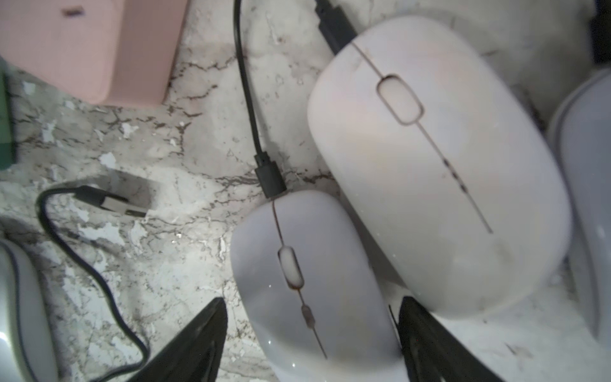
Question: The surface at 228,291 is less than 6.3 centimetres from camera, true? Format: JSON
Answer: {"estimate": false}

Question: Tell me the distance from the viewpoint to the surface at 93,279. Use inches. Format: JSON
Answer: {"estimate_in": 5}

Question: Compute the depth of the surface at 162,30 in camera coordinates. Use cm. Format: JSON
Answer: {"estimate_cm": 8}

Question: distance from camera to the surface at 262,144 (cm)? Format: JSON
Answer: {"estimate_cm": 9}

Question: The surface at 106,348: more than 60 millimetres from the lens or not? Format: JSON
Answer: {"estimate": true}

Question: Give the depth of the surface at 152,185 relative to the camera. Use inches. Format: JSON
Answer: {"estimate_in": 4}

